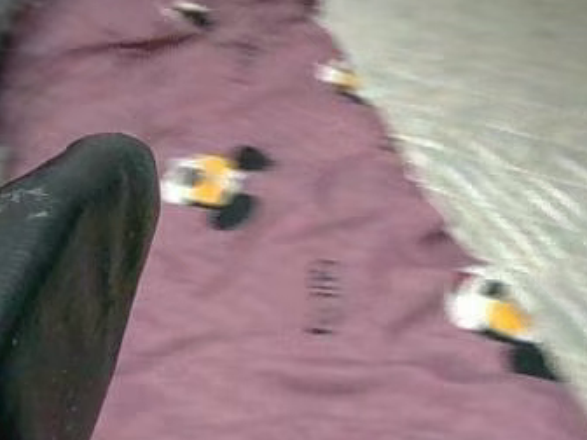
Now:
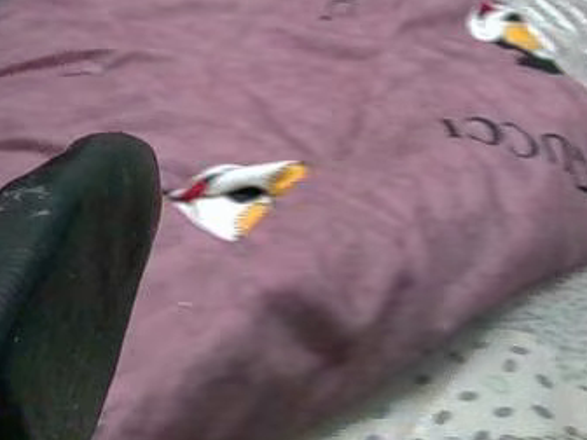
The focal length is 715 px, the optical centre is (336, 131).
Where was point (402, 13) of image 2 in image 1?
[386, 310]
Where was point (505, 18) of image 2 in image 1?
[486, 291]
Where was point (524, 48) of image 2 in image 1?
[509, 332]
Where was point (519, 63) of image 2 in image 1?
[508, 362]
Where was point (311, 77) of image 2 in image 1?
[311, 436]
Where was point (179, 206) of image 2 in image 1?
out of view
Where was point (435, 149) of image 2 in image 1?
out of view
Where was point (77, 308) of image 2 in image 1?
on the gripper
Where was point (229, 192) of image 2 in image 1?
out of view
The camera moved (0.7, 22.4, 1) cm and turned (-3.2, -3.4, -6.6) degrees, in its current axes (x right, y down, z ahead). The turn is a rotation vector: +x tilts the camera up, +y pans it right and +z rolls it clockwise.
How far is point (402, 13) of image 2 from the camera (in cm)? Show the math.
In image 1: (386, 310)
Lens distortion: small
With the camera's turn undone = (386, 310) rotated by (3.2, 3.4, 6.6) degrees = (409, 276)
Shift in y = 276 - 13 = 263 px
Pixels from centre = 276 - 131 = 145 px
Depth = (focal length × move down - pixels from centre × move ahead) / shift = (715 × 22.4 - 145 × 1) / 263 = (16016 - 145) / 263 = 15871 / 263 = 60.3 cm
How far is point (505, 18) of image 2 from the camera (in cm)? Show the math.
In image 1: (486, 291)
Lens distortion: small
With the camera's turn undone = (486, 291) rotated by (3.2, 3.4, 6.6) degrees = (512, 270)
Shift in y = 270 - 18 = 252 px
Pixels from centre = 270 - 131 = 139 px
Depth = (focal length × move down - pixels from centre × move ahead) / shift = (715 × 22.4 - 139 × 1) / 252 = (16016 - 139) / 252 = 15877 / 252 = 63.0 cm
